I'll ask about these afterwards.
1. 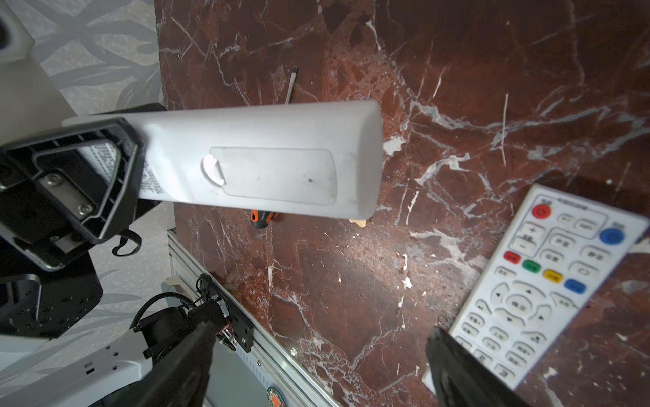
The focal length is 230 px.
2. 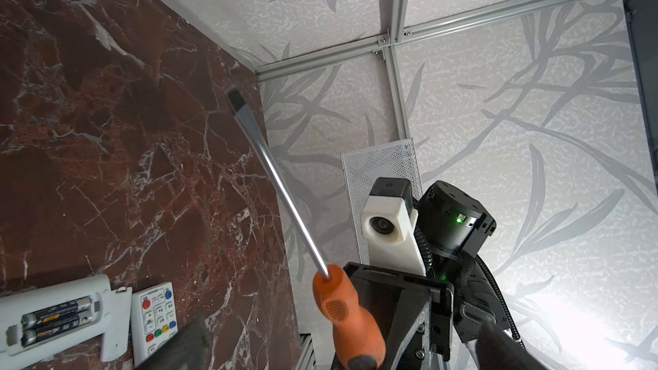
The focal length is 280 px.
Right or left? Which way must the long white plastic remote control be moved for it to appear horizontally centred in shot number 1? left
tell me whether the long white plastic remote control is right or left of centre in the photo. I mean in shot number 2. left
